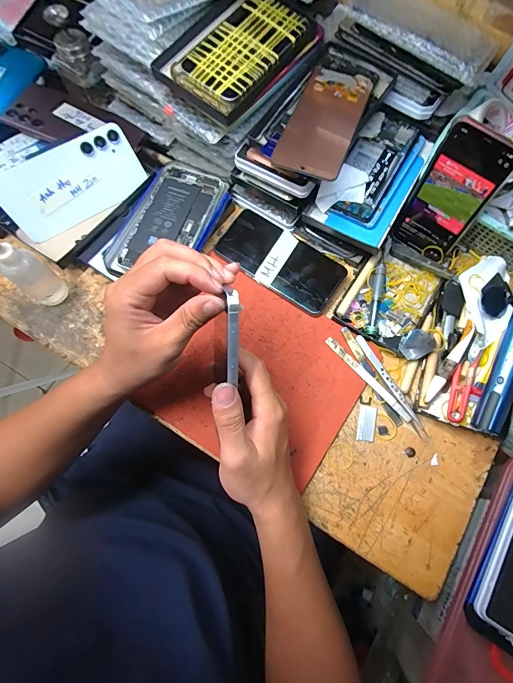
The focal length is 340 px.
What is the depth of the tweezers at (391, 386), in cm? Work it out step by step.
Opposite edges: (356, 336), (427, 437)
Physical span across the view ≈ 14.4 cm
Span in the image = √((427 - 356)² + (437 - 336)²) = 123 px
Distance from the camera = focal length × physical span / span in the image = 340 × 14.4 / 123 = 39.8 cm
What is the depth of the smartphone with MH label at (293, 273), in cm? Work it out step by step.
Opposite edges: (227, 229), (333, 295)
Physical span across the view ≈ 15.9 cm
Span in the image = √((333 - 227)² + (295 - 229)²) = 125 px
Distance from the camera = focal length × physical span / span in the image = 340 × 15.9 / 125 = 43.2 cm
